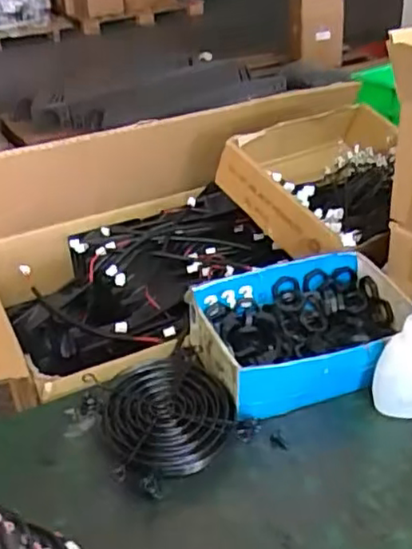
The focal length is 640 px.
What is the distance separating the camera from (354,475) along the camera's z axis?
1.386 feet

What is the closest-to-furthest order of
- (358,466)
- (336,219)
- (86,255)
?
(358,466) → (336,219) → (86,255)

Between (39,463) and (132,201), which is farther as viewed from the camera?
(132,201)

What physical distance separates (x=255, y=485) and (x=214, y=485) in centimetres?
2.6

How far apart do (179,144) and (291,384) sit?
360 mm

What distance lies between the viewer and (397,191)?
0.497 meters

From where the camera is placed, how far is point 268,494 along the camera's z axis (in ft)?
1.360

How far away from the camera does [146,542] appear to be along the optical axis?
0.390 m

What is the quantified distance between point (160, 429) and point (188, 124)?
380 mm

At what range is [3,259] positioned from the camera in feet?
2.387

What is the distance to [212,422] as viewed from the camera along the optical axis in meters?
0.430

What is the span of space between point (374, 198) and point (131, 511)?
399 millimetres

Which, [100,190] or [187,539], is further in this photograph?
[100,190]

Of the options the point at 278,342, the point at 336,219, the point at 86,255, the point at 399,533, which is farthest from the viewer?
the point at 86,255

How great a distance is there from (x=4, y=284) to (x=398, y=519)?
1.642 feet

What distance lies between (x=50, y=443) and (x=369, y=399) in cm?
23.1

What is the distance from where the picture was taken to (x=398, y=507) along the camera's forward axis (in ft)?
1.327

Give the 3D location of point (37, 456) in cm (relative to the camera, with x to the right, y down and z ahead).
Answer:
(-11.6, 12.4, 44.8)

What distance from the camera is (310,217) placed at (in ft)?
1.924

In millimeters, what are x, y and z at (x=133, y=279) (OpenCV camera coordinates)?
(-73, 5, 647)

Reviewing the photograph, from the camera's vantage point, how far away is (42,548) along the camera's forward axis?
0.303 m

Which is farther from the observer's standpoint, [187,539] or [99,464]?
[99,464]

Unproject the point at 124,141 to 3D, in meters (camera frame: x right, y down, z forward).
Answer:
(-0.088, -0.144, 0.680)
